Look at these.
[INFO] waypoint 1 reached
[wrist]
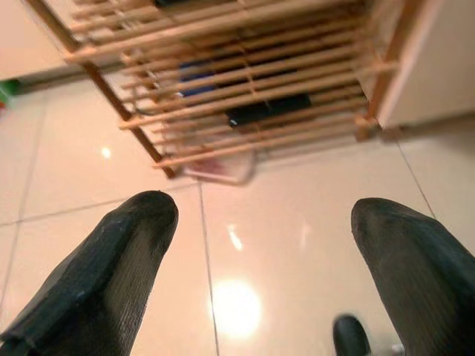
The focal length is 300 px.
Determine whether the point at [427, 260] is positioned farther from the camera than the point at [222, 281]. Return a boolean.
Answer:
false
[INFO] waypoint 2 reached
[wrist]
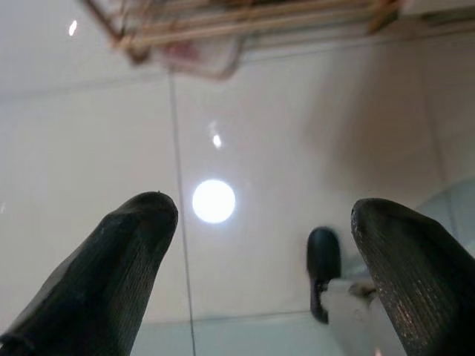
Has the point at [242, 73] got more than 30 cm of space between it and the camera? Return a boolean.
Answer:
true
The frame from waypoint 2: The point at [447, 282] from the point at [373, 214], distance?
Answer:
In the real scene, the point at [447, 282] and the point at [373, 214] are separated by 2.9 cm, point to point.
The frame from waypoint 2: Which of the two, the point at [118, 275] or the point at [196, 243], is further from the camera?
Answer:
Of the point at [118, 275] and the point at [196, 243], the more distant from the viewpoint is the point at [196, 243].
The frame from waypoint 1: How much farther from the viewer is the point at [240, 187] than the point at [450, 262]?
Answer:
Relative to the camera, the point at [240, 187] is deeper than the point at [450, 262] by 77.9 cm.
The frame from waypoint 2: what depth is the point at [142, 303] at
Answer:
From the lens, the point at [142, 303] is about 7.6 cm away.
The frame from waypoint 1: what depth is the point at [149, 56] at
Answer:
The point at [149, 56] is at a depth of 68.0 cm.
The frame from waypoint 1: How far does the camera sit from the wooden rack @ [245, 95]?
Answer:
The distance between the camera and the wooden rack @ [245, 95] comes out to 67.5 cm.
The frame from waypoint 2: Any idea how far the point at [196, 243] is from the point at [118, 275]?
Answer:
Going straight from the point at [196, 243] to the point at [118, 275] covers 60.7 cm.
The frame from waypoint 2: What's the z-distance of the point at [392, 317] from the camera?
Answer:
The picture puts the point at [392, 317] at a depth of 7.8 cm.
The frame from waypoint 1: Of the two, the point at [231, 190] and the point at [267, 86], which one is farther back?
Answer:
Of the pair the point at [231, 190] and the point at [267, 86], the one farther out is the point at [231, 190].
